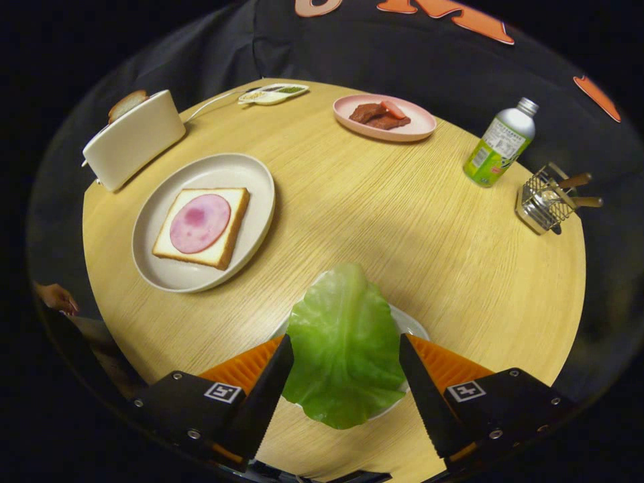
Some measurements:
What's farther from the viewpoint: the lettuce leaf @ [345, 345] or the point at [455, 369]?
lettuce leaf @ [345, 345]

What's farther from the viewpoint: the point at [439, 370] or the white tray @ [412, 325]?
white tray @ [412, 325]

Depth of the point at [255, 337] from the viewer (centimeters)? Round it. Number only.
18

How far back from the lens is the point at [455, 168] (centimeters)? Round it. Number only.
28

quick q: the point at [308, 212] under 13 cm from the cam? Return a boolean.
False

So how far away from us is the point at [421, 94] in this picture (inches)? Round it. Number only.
16

